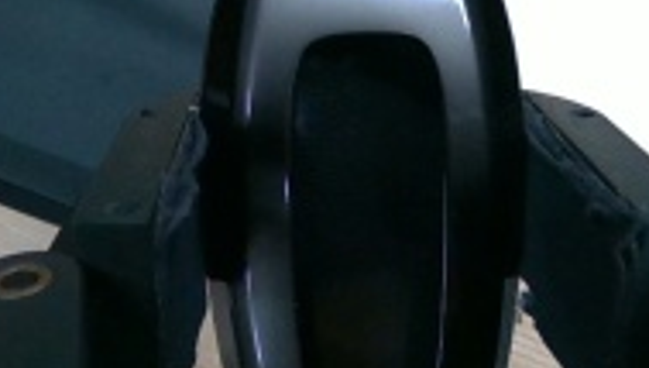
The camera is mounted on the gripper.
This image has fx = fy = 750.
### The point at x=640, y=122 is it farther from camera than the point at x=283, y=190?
yes

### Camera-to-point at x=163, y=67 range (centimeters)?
about 27.6 centimetres

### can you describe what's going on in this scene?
a glossy black and silver object with rounded edges stands upright in the middle, between two dark gripper fingers with worn padding on their inner faces. behind it there's a dark bluish area on the left, a bright white area at the upper right, and bits of light wood-toned surface lower down.

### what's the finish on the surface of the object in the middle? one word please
glossy

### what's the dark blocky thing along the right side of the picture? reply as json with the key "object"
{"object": "gripper finger"}

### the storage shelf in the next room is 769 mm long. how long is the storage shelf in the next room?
769 mm long

